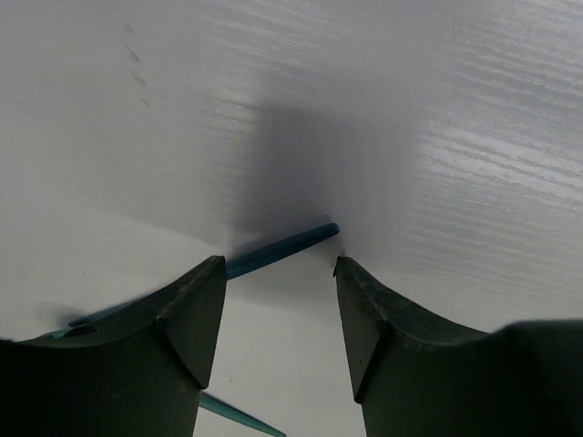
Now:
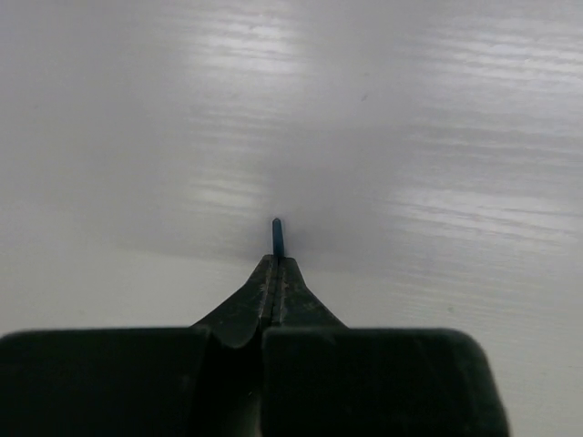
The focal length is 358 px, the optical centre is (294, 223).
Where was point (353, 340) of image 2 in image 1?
on the gripper
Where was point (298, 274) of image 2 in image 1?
on the gripper
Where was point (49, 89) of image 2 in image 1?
out of view
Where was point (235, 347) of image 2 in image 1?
on the gripper
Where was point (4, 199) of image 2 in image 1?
out of view
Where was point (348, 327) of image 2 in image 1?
on the gripper
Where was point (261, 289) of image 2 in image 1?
on the gripper
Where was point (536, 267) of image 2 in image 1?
out of view
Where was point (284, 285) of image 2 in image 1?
on the gripper
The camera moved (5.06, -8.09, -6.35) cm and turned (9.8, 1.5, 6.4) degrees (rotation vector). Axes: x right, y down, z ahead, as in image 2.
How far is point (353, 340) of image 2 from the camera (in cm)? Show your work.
Match in image 1: it moves with the camera, so can't triangulate
Depth by eye ≈ 3.3 cm
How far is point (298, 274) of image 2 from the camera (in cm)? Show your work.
Match in image 1: it moves with the camera, so can't triangulate
Depth by eye ≈ 11.9 cm
